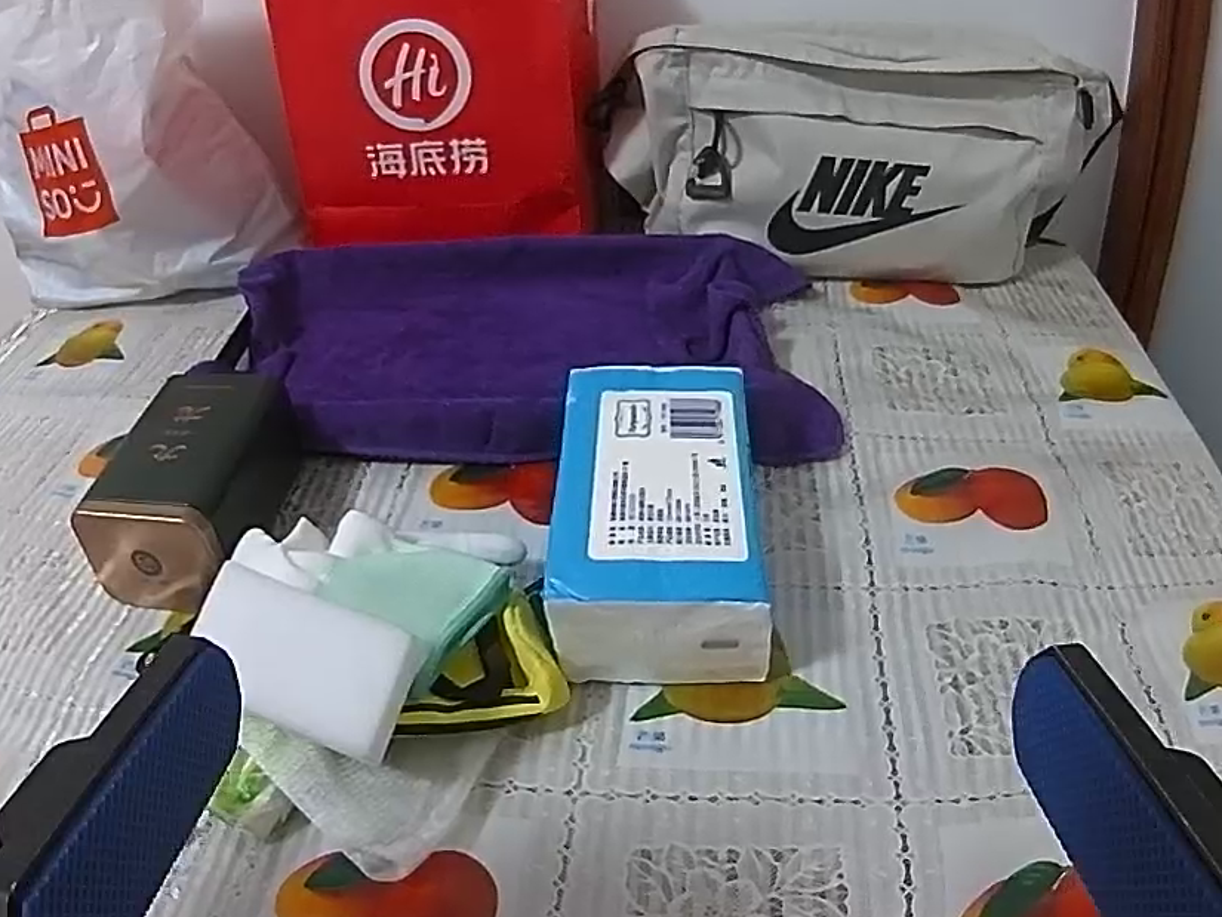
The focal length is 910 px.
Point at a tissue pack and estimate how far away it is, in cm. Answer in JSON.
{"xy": [655, 504], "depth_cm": 38.1}
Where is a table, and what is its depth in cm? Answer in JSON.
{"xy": [981, 504], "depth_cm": 45.3}
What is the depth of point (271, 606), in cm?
30.7
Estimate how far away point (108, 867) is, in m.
0.071
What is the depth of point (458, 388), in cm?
55.4
